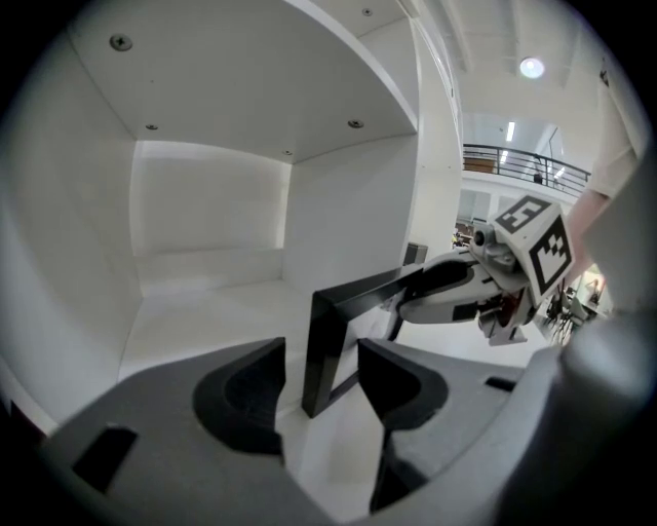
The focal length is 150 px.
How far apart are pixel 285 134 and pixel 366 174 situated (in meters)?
0.108

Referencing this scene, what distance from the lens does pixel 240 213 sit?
251 millimetres

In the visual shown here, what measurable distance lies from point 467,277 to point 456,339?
6.00 inches

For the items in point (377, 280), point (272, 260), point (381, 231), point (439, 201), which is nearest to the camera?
point (377, 280)

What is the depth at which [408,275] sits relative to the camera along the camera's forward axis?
129 mm

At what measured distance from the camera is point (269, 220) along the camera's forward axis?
291 millimetres

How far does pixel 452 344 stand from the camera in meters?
0.187

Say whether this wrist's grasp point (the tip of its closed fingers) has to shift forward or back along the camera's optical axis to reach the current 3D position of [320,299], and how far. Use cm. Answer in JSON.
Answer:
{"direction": "back", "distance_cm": 2.6}

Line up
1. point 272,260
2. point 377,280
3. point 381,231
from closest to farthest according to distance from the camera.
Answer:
point 377,280, point 381,231, point 272,260

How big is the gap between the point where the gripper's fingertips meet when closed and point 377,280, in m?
0.049

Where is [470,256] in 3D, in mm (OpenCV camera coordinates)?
(173, -6, 148)

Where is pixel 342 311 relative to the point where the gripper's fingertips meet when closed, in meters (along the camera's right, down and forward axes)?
(0.000, -0.025, -0.025)

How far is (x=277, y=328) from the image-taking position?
0.181 meters

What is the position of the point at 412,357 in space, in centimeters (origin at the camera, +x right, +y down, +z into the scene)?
(4.4, 5.1, 6.8)

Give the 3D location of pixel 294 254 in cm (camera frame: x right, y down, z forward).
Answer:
(-6.3, -1.3, 27.9)

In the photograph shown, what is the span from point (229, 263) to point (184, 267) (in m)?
0.077

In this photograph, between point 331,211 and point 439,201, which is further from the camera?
point 439,201

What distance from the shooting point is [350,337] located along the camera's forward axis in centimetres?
10.0

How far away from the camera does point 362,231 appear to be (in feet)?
0.554

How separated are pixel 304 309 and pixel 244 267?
141mm

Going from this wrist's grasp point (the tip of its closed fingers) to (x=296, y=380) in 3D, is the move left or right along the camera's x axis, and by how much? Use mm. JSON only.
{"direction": "left", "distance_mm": 37}

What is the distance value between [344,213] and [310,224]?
6.9 cm

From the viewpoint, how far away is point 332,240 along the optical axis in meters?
0.206

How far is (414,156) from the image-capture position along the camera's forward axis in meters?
0.116

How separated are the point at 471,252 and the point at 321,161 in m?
0.233

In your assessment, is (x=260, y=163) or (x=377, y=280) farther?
(x=260, y=163)
